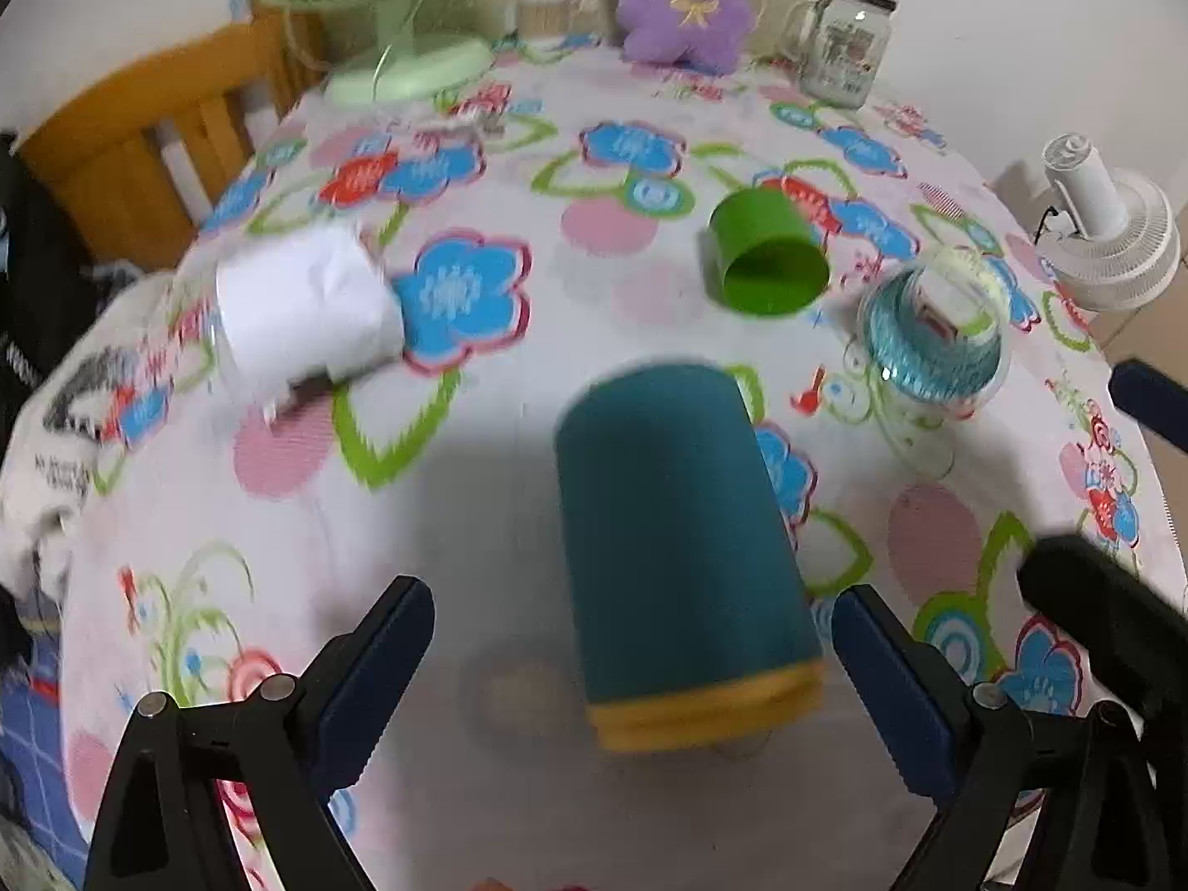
<question>Dragging a cursor across the photo from the left edge to the right edge, which would it pass first, the white-wrapped jar or the teal cup? Return JSON.</question>
<answer>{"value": "the white-wrapped jar"}</answer>
<question>Which side of the image centre is crowded by the white-wrapped jar, left or right? Return JSON.</question>
<answer>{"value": "left"}</answer>
